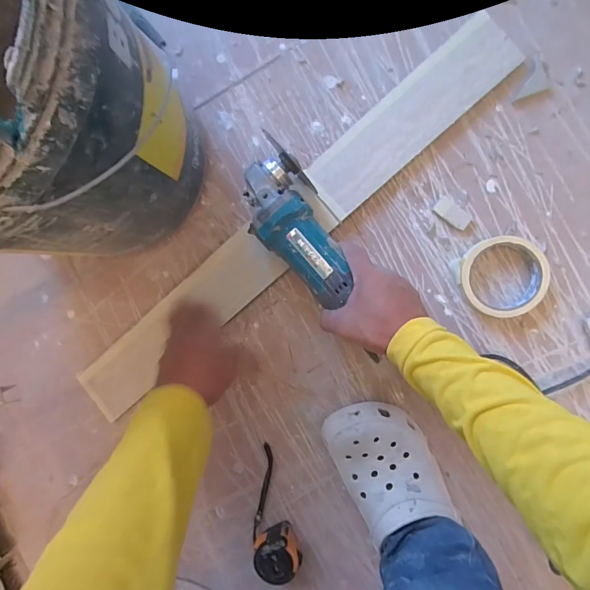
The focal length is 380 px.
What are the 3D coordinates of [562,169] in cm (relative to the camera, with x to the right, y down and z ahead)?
(32.4, -15.3, 46.1)

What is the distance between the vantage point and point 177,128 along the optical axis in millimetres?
410

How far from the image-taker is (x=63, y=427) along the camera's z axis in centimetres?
57.5

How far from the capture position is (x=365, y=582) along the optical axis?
1.681 ft

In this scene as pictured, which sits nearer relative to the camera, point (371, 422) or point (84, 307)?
point (371, 422)

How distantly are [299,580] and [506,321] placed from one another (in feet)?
1.436

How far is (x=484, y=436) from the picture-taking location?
0.309 m

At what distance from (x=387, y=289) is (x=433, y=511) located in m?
0.256

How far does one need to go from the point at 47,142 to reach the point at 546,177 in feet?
1.691

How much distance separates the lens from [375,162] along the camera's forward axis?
480mm

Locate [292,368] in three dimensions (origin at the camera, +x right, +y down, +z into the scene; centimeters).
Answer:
(-0.3, 9.9, 51.7)

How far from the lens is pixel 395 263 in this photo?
0.494m

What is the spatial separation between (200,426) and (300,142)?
0.373 m

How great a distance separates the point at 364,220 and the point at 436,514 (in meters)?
0.354

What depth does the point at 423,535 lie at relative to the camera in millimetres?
406

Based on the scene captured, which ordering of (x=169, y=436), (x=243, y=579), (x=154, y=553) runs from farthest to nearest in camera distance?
1. (x=243, y=579)
2. (x=169, y=436)
3. (x=154, y=553)

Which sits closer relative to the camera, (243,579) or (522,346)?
(522,346)

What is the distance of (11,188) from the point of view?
24.0cm

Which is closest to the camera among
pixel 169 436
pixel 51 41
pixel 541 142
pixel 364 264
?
pixel 51 41

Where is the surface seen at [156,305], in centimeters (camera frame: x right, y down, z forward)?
(-19.3, 1.5, 53.2)

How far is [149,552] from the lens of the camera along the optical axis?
0.264 metres

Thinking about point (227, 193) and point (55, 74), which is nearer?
point (55, 74)

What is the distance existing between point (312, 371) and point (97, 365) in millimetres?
304
